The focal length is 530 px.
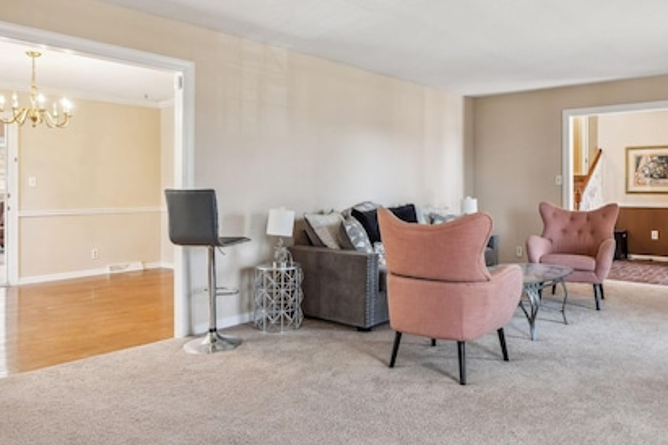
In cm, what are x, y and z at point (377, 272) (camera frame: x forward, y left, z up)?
(420, -36, -39)

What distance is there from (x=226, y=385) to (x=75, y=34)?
96.5 inches

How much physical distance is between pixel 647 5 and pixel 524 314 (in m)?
2.53

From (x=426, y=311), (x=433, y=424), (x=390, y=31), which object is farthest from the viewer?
(x=390, y=31)

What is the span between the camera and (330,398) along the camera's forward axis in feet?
9.45

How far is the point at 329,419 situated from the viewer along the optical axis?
2618 mm

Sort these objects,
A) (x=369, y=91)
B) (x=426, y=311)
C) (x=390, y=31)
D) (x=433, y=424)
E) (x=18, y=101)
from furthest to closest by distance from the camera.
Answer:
(x=18, y=101) → (x=369, y=91) → (x=390, y=31) → (x=426, y=311) → (x=433, y=424)

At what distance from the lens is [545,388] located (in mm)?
2849

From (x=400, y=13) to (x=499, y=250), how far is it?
413 cm

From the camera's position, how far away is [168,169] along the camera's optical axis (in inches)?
325

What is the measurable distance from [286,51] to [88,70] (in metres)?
2.46

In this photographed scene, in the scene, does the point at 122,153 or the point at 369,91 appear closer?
the point at 369,91

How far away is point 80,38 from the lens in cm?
368

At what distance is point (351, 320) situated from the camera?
4.24 metres

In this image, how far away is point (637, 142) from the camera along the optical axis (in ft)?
26.9

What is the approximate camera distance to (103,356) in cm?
383

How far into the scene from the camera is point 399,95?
6.14m

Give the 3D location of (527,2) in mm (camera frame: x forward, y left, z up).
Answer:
(3426, -1315, 1498)

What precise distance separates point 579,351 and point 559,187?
11.4 feet

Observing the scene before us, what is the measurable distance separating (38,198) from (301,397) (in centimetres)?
549

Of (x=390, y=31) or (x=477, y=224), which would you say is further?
(x=390, y=31)

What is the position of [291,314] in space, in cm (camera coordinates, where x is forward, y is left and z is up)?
(452, 33, -75)

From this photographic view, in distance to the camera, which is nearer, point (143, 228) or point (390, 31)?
point (390, 31)
